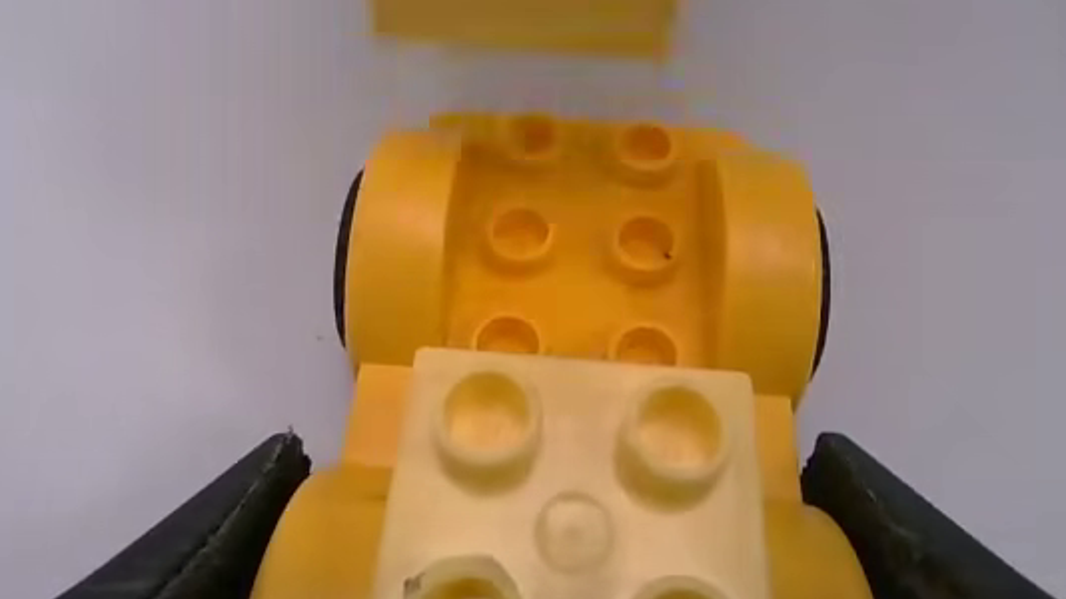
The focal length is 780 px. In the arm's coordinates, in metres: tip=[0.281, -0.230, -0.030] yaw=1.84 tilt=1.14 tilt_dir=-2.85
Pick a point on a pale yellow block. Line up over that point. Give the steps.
Pale yellow block: pixel (575, 482)
Where the gripper would land: (546, 482)
Error right in the image ~ 0.003 m
Error up in the image ~ -0.010 m
Image right, in the arm's axes = (cos(yaw), sin(yaw)) = (cos(1.84), sin(1.84)) = (-0.266, 0.964)
Image up, in the arm's axes = (-sin(yaw), cos(yaw)) = (-0.964, -0.266)
Move = error right * image right + error up * image up = 0.003 * (-0.266, 0.964) + (-0.010) * (-0.964, -0.266) = (0.009, 0.006) m
Target = tip + move = (0.281, -0.230) + (0.009, 0.006) = (0.290, -0.224) m
Length of the move = sqrt(0.009**2 + 0.006**2) = 0.011 m
Lined up before moving (within 0.02 m)? 0.011 < 0.02, so yes
